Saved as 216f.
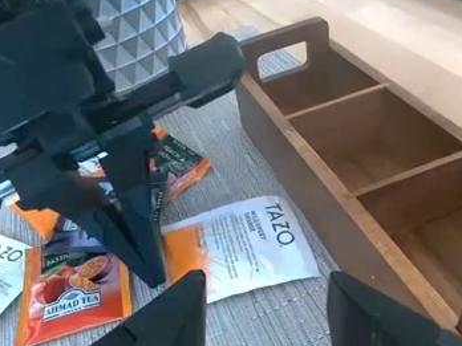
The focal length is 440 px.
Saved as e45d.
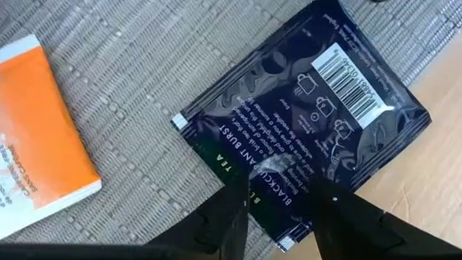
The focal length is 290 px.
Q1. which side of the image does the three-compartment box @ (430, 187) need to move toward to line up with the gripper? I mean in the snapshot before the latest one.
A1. left

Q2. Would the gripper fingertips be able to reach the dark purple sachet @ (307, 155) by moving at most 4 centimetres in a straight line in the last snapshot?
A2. yes

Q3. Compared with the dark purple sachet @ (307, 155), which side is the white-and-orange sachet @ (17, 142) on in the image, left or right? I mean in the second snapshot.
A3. left

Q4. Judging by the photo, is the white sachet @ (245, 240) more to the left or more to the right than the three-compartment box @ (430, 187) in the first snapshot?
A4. left

